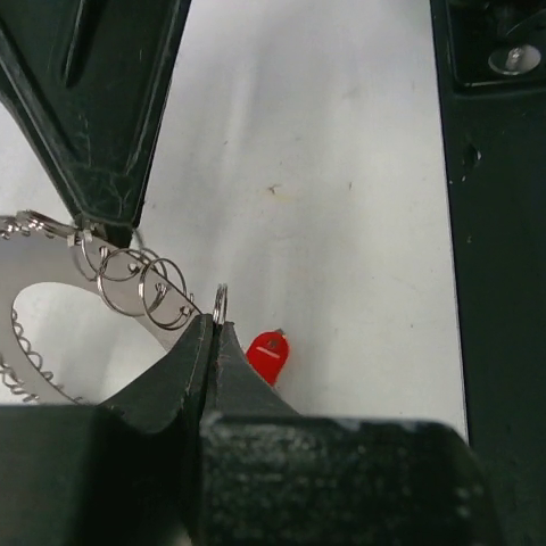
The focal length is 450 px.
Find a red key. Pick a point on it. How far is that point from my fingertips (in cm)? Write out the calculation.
Where the fingertips would meet: at (213, 329), depth ≈ 14.9 cm
Red key: at (266, 354), depth ≈ 22.5 cm
Forward = object depth - fingertip depth = 22.5 - 14.9 = 7.6 cm
Right of the fingertips ≈ 2.4 cm
Down from the fingertips ≈ 2.1 cm
Straight-line distance = sqrt(forward^2 + right^2 + down^2) = sqrt(7.6^2 + 2.4^2 + 2.1^2) = 8.2 cm
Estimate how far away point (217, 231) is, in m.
0.294
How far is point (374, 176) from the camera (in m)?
0.283
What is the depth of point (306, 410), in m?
0.224
